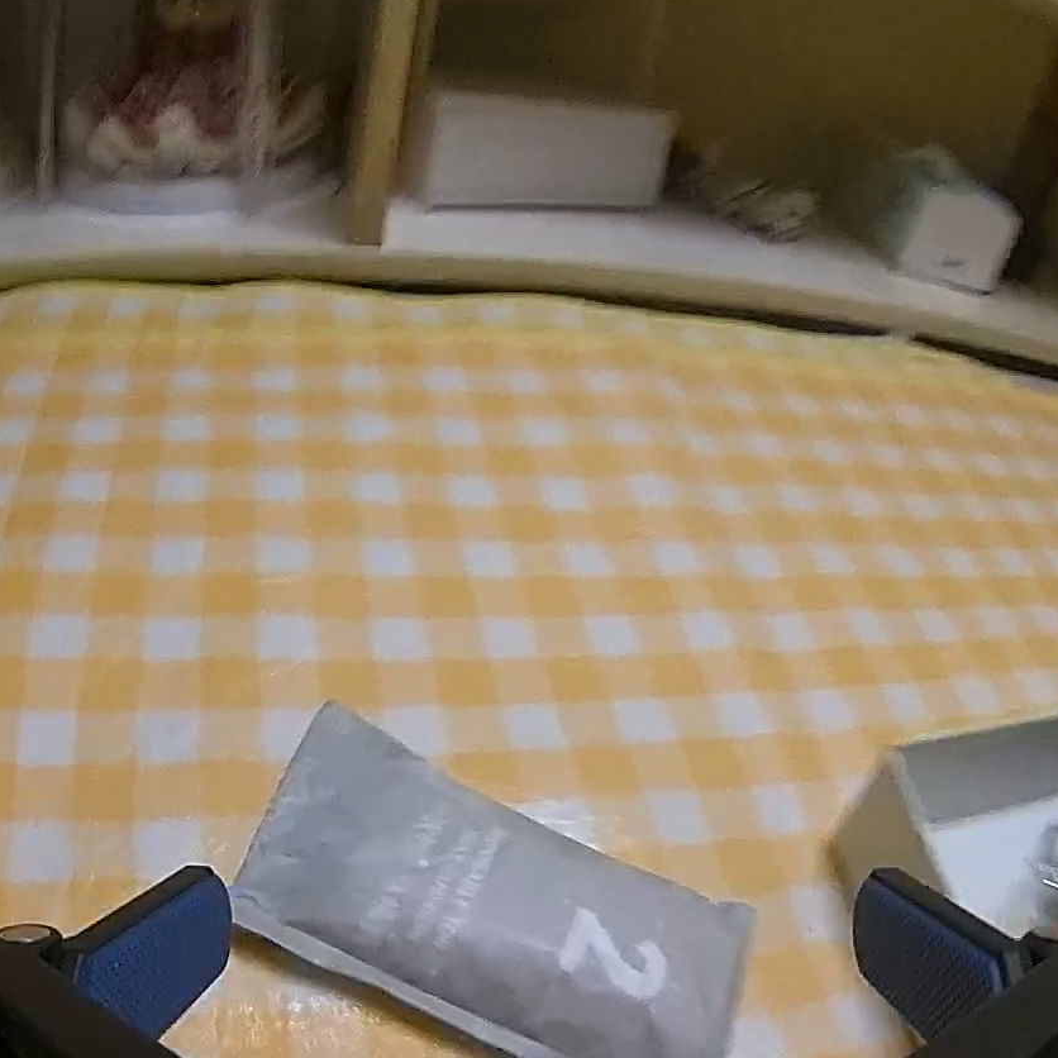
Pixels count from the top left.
[request] Sanity check: how long is the gray pouch really?
[reply] approximately 0.141 meters
[request] The gray pouch and the checked cloth: which one is nearer to the camera?
[reply] the gray pouch
[request] Would you say the shelf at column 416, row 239 or the white box is farther from the camera?
[reply] the shelf
